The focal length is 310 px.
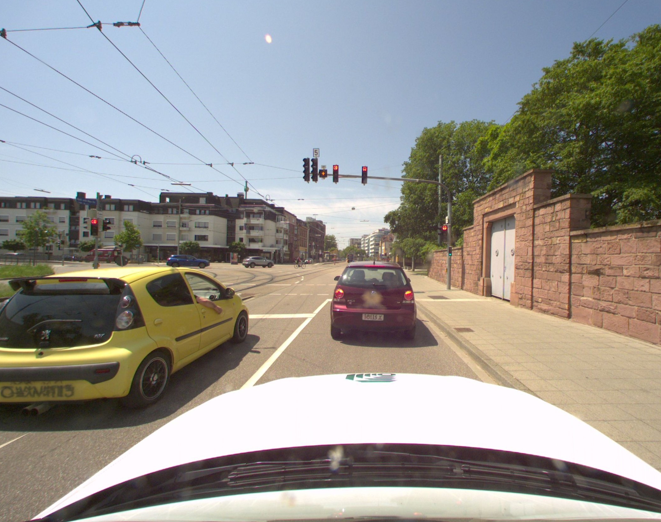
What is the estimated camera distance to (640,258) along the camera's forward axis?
15.0ft

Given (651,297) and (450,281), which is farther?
(450,281)

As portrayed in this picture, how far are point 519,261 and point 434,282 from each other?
10.0 metres

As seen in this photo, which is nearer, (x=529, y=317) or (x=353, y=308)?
(x=353, y=308)

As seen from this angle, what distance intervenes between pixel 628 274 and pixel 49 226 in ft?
290

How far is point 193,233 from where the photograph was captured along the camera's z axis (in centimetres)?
6949

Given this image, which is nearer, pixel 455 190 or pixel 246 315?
pixel 246 315

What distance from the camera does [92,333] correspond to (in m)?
3.23

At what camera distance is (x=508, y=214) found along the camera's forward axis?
9.46 metres

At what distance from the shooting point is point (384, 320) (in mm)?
5360

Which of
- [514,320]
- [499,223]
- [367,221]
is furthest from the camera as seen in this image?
[367,221]

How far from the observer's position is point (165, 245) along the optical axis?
223 feet

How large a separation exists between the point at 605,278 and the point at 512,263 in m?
4.35

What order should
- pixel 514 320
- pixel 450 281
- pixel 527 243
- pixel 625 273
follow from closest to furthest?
pixel 625 273
pixel 514 320
pixel 527 243
pixel 450 281

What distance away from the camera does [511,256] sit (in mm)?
9636

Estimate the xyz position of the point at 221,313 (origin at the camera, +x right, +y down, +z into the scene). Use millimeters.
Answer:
(-1668, 818, 5077)

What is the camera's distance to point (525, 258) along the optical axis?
8141 mm

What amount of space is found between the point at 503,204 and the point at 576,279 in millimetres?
4277

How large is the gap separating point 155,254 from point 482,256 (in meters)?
60.0

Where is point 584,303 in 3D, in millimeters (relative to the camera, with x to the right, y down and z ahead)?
(5380, 884, 5884)

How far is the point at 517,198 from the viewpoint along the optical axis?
869 cm

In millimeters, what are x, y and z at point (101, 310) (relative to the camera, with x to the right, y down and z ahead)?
(-2272, 488, 3394)

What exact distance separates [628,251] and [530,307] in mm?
3393
